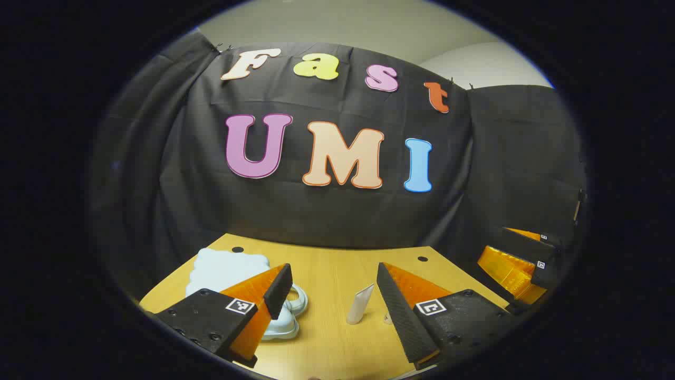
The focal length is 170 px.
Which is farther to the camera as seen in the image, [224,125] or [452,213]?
[452,213]

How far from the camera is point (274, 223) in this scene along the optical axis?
0.70 m

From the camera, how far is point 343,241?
75.0cm

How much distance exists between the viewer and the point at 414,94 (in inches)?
27.05

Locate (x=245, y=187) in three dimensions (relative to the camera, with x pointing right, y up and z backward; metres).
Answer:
(-0.399, 0.035, -0.660)

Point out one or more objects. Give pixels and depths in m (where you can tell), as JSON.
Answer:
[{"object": "suitcase", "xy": [227, 269]}, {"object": "bench", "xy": [337, 264], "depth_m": 0.613}]

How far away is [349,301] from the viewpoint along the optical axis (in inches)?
15.93

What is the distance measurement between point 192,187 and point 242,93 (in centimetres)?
57.4

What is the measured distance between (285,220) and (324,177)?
27.3cm

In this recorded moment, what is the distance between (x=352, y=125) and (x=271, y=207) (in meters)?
0.53

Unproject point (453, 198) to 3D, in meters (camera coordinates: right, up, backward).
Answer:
(0.649, -0.022, -0.783)

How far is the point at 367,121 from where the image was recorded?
0.68 m

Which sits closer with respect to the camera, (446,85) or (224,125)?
(224,125)

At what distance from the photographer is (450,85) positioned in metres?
0.71

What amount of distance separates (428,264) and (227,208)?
972 mm

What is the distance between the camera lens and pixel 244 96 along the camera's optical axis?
0.57 metres

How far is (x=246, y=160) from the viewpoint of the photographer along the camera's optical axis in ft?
2.07
